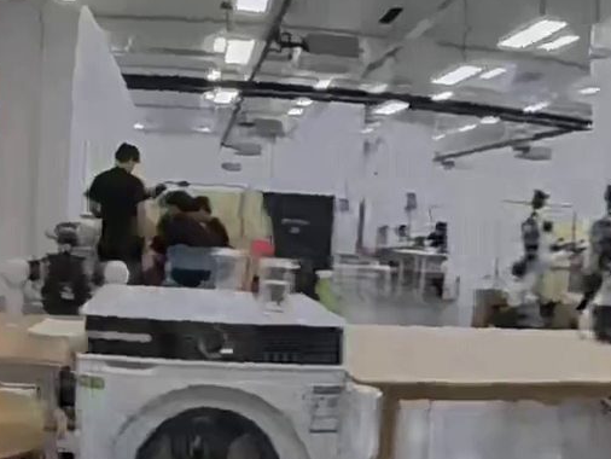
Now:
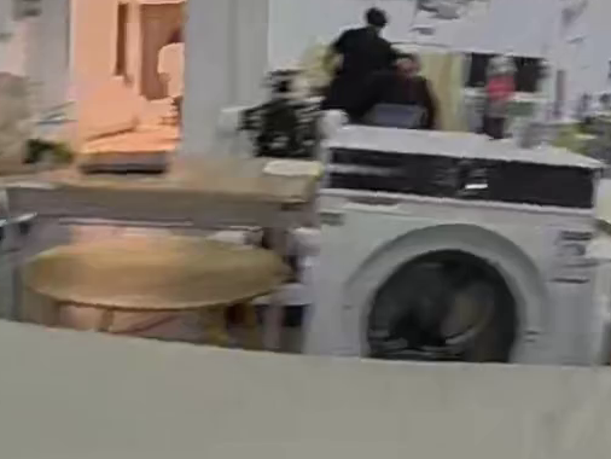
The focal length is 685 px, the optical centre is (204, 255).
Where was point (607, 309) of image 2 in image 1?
[371, 450]
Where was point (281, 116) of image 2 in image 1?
[66, 267]
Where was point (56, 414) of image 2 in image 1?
out of view
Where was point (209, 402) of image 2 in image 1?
out of view
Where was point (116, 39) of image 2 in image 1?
out of view
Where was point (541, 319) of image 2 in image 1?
out of view
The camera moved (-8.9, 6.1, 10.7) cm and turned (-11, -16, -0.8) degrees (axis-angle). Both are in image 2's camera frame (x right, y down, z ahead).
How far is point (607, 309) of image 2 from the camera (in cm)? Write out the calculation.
Same point in image 1: (371, 450)
Lens distortion: too large to triangulate
Depth ≈ 132.1 cm
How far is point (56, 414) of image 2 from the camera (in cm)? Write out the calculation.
Same point in image 1: out of view, so can't triangulate
Depth ≈ 79.6 cm
